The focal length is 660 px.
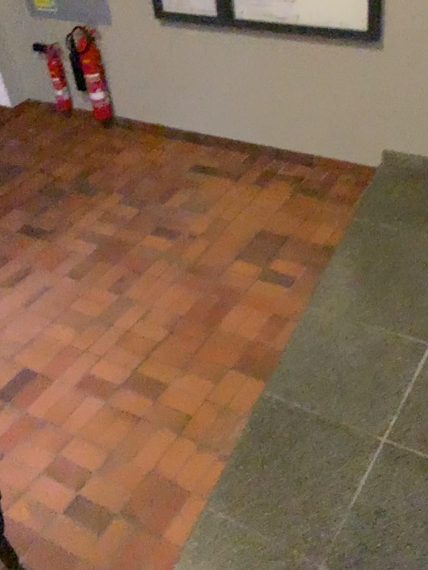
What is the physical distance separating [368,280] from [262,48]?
1696 mm

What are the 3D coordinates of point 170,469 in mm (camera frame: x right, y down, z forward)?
(-175, 733, 2659)

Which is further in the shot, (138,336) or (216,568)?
(138,336)

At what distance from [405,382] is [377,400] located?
0.49 feet

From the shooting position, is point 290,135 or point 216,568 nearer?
point 216,568

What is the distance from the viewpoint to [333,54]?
12.3ft

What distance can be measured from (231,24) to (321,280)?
1792mm

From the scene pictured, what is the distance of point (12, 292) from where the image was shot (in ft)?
12.0

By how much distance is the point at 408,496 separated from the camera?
2.25 meters

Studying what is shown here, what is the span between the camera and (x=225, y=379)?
298 cm

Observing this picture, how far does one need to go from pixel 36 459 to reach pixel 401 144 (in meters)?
2.64

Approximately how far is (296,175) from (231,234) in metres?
0.71

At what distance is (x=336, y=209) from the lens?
393 centimetres

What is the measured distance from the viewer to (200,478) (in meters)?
2.61

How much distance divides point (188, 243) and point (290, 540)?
1990 millimetres

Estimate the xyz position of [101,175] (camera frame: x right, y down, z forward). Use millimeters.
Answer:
(-768, -752, 4550)

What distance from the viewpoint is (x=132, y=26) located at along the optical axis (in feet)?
14.6

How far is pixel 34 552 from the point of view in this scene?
7.97ft

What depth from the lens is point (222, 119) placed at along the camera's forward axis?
448 cm

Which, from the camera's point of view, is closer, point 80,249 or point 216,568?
point 216,568

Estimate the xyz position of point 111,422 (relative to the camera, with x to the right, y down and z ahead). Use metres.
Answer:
(-0.44, 0.59, 2.88)

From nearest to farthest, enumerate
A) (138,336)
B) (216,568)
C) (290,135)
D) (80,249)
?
(216,568), (138,336), (80,249), (290,135)

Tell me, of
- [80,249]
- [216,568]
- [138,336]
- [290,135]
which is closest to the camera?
[216,568]
